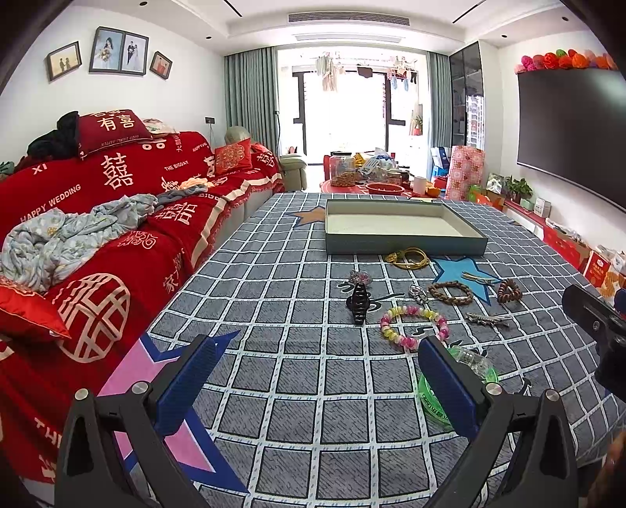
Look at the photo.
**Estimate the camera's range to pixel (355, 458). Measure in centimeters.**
12.3 centimetres or so.

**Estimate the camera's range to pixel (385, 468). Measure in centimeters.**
11.2 centimetres or so.

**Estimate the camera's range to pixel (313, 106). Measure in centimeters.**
397.6 centimetres or so.

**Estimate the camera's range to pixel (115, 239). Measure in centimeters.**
75.4 centimetres or so.

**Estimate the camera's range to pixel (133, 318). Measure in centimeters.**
60.5 centimetres or so.

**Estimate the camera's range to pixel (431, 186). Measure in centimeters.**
124.8 centimetres or so.

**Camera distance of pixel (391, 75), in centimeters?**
Depth: 334.5 centimetres.

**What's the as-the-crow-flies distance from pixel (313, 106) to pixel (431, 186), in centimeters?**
Somewhere around 390.1 centimetres.

